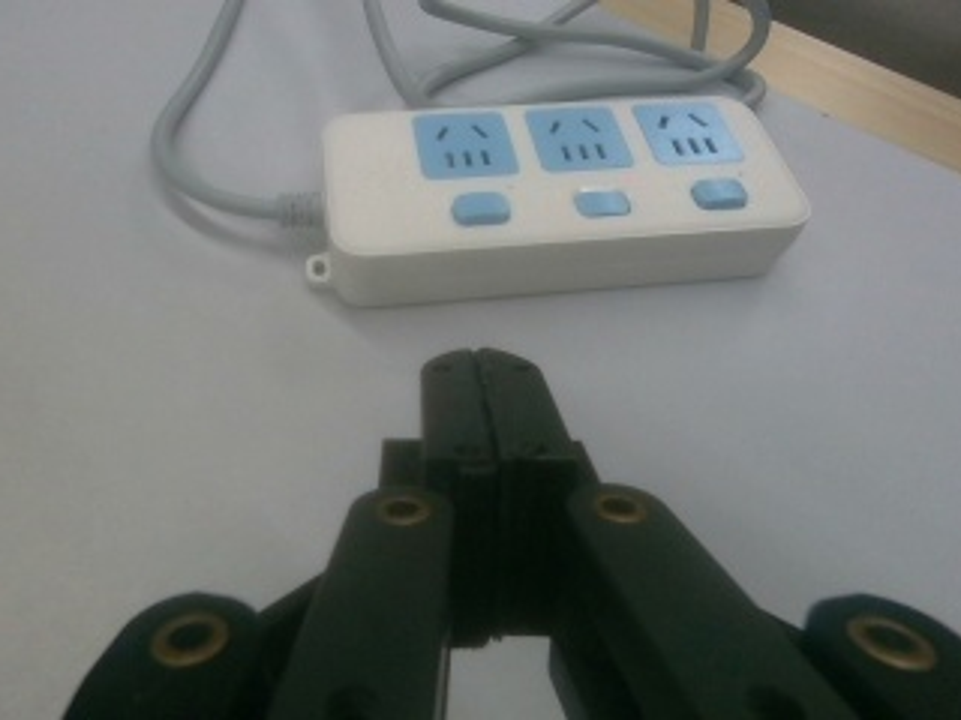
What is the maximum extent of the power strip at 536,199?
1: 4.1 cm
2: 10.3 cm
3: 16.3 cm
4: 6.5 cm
3: 16.3 cm
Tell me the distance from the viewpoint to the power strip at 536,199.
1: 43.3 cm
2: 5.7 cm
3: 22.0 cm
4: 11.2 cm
3: 22.0 cm
